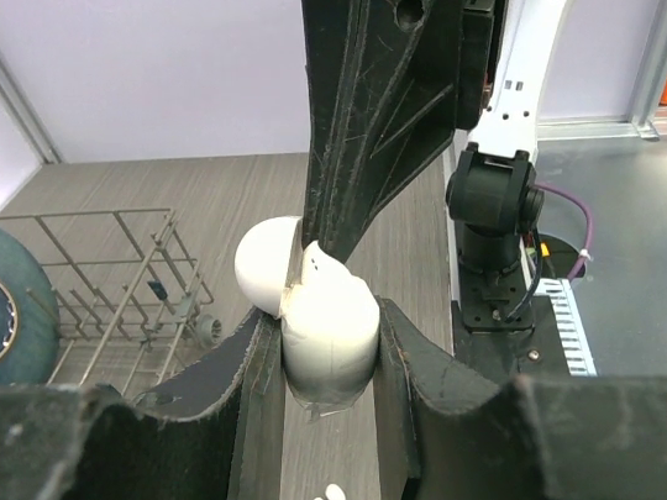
How far does point (78,173) lie from the point of view of this shot in centimeters?
Answer: 83.7
distance from camera to point (356,268) in centimeters?
Answer: 58.6
Report the depth value at point (416,9). In centimeters, please.
Answer: 13.8
Depth to point (635,295), please. In centimeters, please.
Answer: 50.0
